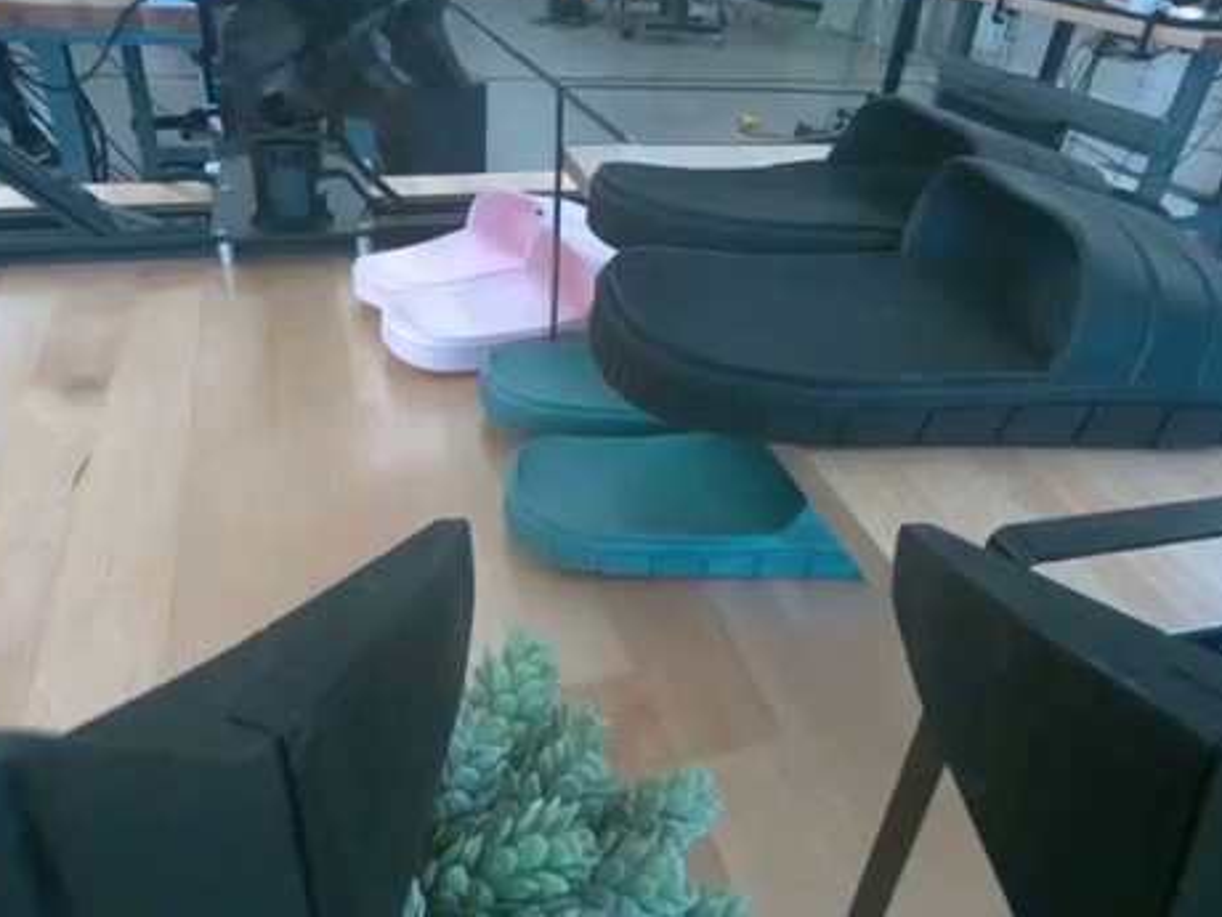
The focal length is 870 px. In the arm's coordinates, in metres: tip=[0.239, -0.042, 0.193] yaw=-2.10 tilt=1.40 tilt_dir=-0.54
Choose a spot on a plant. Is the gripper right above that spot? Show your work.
Plant: at (559, 838)
Spot straight below the gripper: below the image
Offset right in the image: about -0.013 m
Offset up in the image: about 0.020 m
Image right, in the arm's axes = (cos(yaw), sin(yaw)) = (cos(-2.10), sin(-2.10)) = (-0.505, -0.863)
Image up, in the arm's axes = (-sin(yaw), cos(yaw)) = (0.863, -0.505)
Move = offset right * image right + offset up * image up = -0.013 * (-0.505, -0.863) + 0.020 * (0.863, -0.505) = (0.024, 0.001) m
Goal = tip + move = (0.239, -0.042) + (0.024, 0.001) = (0.263, -0.041) m
Length of the move = sqrt(0.024^2 + 0.001^2) = 0.024 m
Lined up (within 0.02 m)? 0.024 >= 0.02, so no
